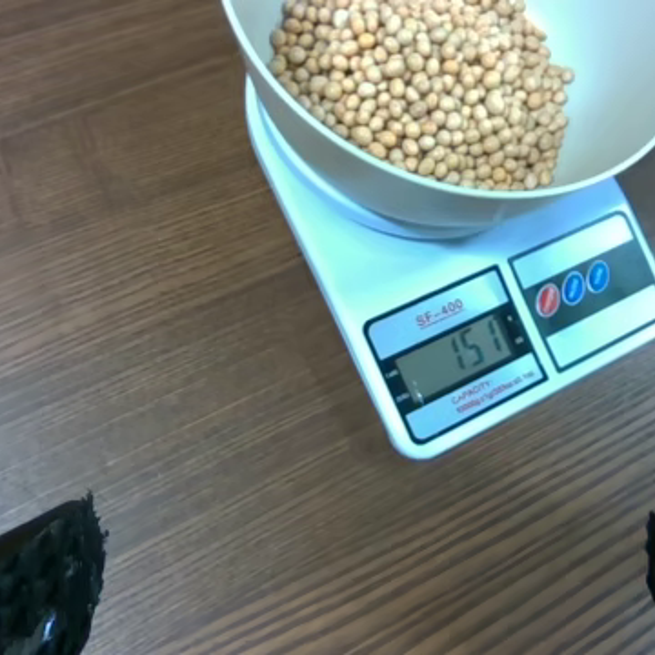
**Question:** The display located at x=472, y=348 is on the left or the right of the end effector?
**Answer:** right

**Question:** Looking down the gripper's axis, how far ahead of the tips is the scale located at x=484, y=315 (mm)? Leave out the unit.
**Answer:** 160

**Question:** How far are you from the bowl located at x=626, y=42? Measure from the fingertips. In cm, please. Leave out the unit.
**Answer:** 22.4

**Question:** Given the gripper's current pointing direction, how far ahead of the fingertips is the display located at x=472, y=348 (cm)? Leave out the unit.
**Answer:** 15.2

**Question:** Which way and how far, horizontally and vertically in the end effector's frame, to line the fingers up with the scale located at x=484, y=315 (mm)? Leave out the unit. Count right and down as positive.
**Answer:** (41, 34)

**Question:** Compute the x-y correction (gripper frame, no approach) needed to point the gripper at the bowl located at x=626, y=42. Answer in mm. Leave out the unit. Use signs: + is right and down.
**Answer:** (95, -72)

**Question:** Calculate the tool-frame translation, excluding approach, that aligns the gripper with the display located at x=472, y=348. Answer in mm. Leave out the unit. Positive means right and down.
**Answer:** (35, 46)

